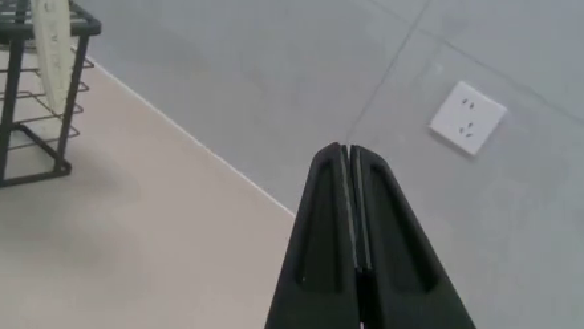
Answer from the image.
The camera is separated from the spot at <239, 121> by 824 mm.
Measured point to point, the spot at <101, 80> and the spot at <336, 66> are 497 mm apart.
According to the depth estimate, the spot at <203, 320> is 480 mm from the camera.
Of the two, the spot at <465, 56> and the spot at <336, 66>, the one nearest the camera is the spot at <465, 56>.
